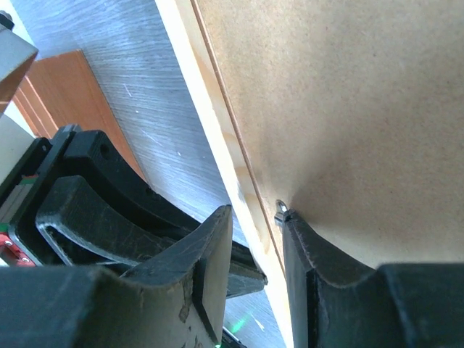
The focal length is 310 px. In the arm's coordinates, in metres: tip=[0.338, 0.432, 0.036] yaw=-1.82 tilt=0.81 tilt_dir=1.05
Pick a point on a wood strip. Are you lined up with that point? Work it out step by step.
Wood strip: at (180, 14)
Spot straight below the gripper: (273, 203)
Error right in the image ≈ -0.045 m
Error up in the image ≈ 0.080 m
Image right, in the arm's axes = (cos(yaw), sin(yaw)) = (cos(-1.82), sin(-1.82)) = (-0.247, -0.969)
Image up, in the arm's axes = (-sin(yaw), cos(yaw)) = (0.969, -0.247)
Move = error right × image right + error up × image up = -0.045 × (-0.247, -0.969) + 0.080 × (0.969, -0.247) = (0.089, 0.024) m
Goal = tip + move = (0.338, 0.432) + (0.089, 0.024) = (0.427, 0.456) m
Distance to move = √(0.089² + 0.024²) = 0.092 m
Lined up (within 0.02 m)? 0.092 ≥ 0.02, so no
